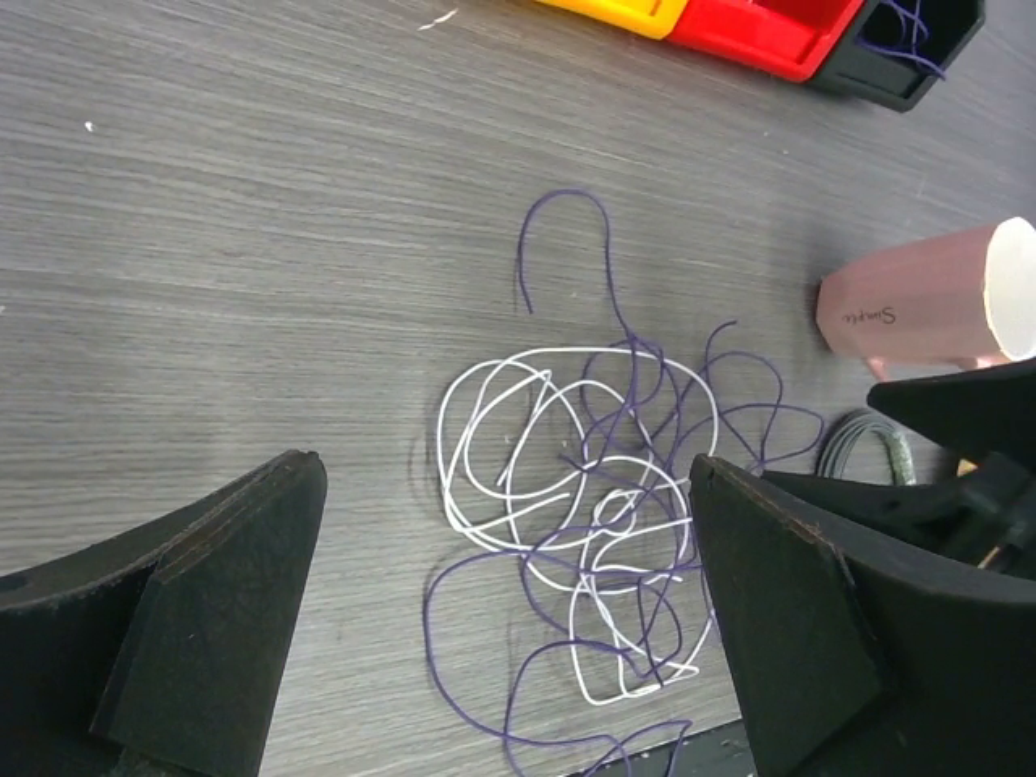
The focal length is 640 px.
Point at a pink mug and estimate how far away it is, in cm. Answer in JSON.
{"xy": [951, 298], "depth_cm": 35.3}
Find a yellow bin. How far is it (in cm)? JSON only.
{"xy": [659, 25], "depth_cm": 32.9}
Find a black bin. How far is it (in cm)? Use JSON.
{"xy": [858, 72], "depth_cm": 41.3}
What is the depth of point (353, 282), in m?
0.275
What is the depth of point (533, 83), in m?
0.326
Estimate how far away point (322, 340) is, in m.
0.268
